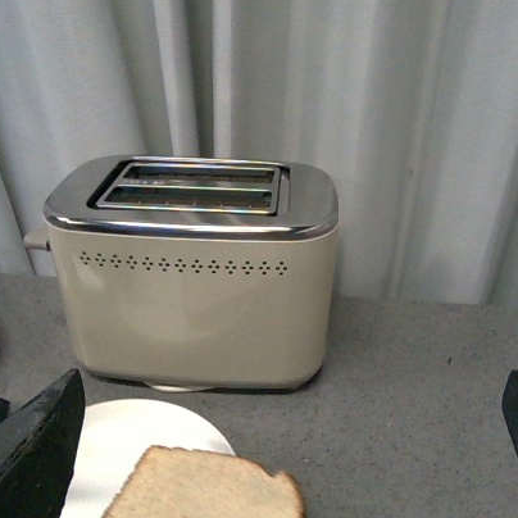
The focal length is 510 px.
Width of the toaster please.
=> roughly 236 mm
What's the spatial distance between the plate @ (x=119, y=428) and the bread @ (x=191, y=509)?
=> Roughly 121 mm in a straight line.
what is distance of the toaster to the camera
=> 409 mm.
